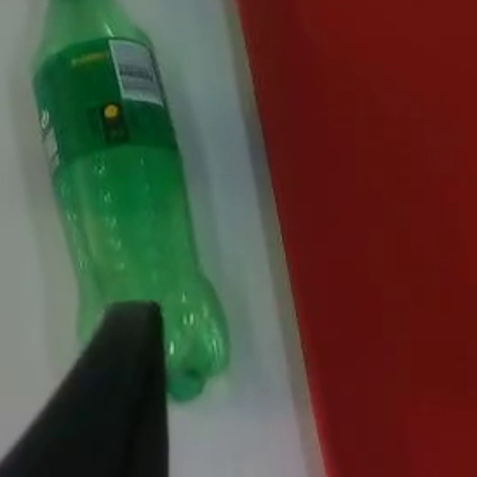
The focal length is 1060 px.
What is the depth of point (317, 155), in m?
0.533
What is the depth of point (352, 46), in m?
0.579
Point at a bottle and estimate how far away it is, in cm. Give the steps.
Position in the image: (108, 136)
Endpoints: (53, 185), (178, 152)
Size in the image = sqrt((178 - 53)**2 + (185 - 152)**2) = 129 px
Physical size ~ 5.7 cm
Distance from the camera = focal length * physical size / size in the image = 1060 * 5.7 / 129 = 46.8 cm
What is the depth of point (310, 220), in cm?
50.7
